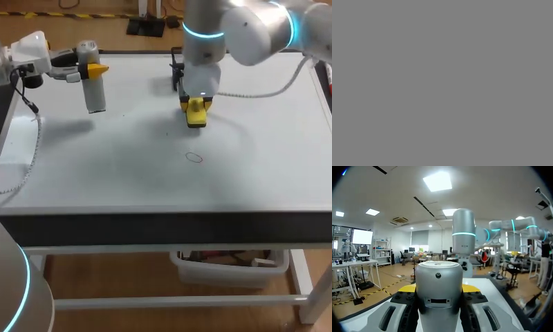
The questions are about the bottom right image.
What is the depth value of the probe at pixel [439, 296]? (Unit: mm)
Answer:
66 millimetres
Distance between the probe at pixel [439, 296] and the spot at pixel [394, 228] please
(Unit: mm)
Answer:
5885 millimetres
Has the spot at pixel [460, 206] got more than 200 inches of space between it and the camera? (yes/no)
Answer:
No
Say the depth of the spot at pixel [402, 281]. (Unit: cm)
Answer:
219.1 centimetres
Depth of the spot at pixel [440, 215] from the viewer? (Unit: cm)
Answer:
359.3 centimetres
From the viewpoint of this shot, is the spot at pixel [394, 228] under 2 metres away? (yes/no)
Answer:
No
